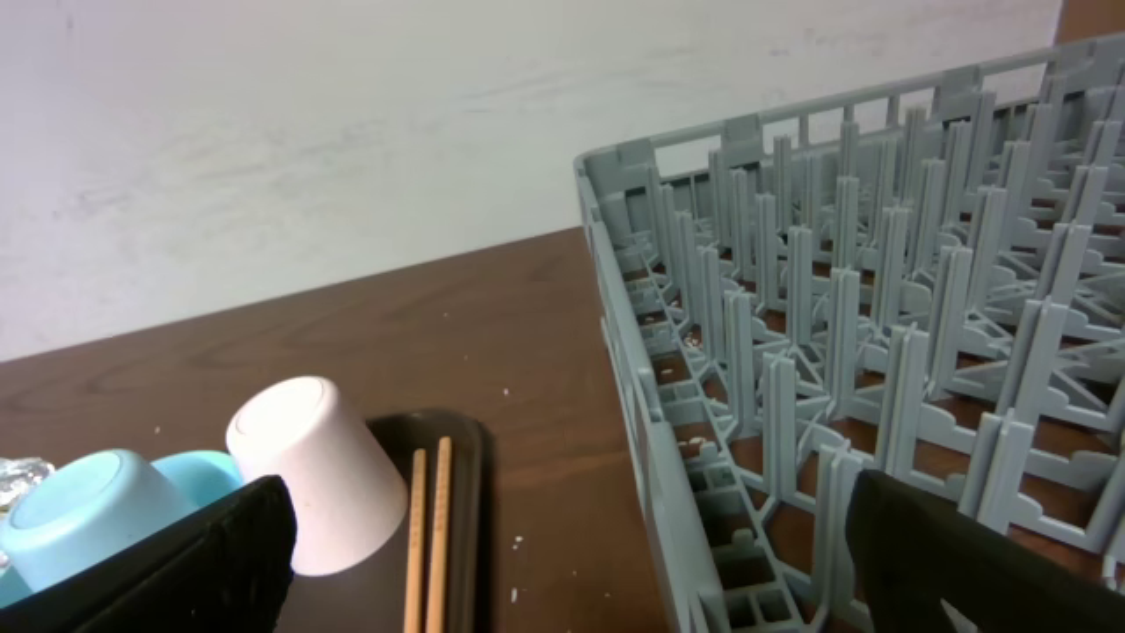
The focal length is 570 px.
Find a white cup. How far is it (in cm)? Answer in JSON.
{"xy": [299, 436], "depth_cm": 26.6}
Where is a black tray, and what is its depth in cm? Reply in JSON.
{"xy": [348, 600], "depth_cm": 27.8}
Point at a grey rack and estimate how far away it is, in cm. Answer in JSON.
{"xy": [958, 201], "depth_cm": 38.8}
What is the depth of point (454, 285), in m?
0.56
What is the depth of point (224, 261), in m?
0.60
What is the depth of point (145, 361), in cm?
56.2
